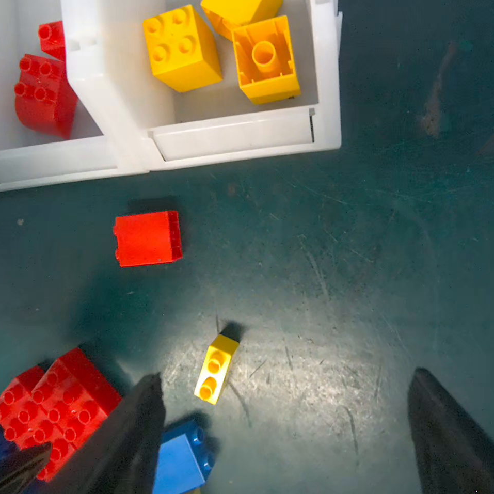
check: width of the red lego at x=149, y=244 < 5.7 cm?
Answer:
yes
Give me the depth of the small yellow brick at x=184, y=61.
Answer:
20.1 cm
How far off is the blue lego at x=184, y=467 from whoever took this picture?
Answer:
22.5 cm
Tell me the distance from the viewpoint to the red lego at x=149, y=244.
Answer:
23.1 cm
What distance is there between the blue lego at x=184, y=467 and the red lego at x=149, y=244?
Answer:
13.7 cm
